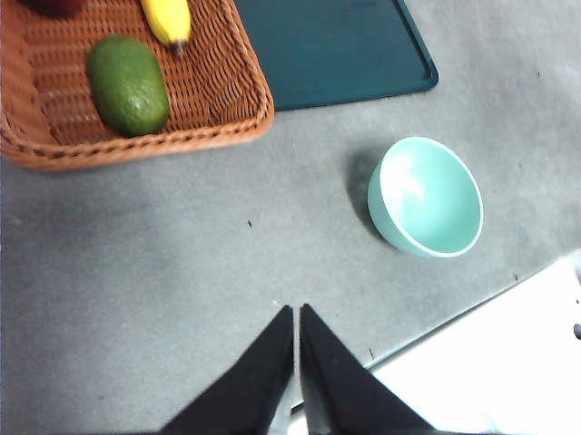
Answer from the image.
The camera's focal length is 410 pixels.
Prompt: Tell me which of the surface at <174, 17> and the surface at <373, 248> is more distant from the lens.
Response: surface at <373, 248>

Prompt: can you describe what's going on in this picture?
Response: a gripper is over a speckled grey surface with a brown woven basket that has a dark green avocado-like item, part of something yellow and something dark red in it. there's also a flat dark tray at the top and a mint green cup or bowl on the right. a white surface shows in the bottom right corner.

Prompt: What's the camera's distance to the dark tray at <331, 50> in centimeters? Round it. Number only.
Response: 47

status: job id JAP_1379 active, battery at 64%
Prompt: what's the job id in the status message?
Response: JAP_1379

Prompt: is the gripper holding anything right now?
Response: no, nothing that i can see

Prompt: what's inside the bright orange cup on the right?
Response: the cup on the right is actually mint green, and it looks empty.

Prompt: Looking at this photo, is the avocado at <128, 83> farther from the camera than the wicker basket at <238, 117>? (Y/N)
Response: N

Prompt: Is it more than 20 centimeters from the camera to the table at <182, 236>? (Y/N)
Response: Y

